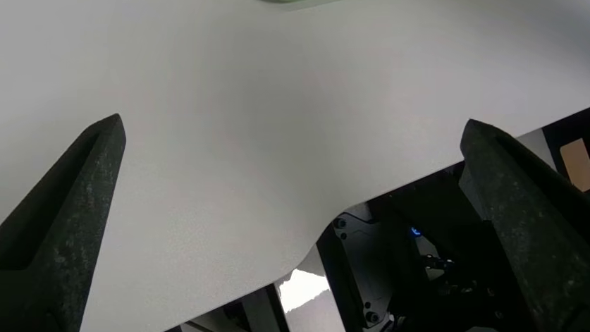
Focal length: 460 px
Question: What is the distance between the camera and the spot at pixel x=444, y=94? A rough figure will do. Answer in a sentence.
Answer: That's 14 inches.

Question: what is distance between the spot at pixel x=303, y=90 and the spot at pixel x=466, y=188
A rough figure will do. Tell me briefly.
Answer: Straight line: 9 inches.

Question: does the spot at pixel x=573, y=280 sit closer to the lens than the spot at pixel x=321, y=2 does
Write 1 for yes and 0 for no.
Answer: 1

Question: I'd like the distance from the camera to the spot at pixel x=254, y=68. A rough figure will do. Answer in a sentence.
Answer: It's 11 inches away.

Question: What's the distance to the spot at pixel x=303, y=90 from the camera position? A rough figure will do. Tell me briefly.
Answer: 12 inches or so.

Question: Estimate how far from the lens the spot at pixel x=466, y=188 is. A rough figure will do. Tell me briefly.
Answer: About 18 inches.

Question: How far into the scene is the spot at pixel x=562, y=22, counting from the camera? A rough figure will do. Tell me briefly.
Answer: About 16 inches from the camera.

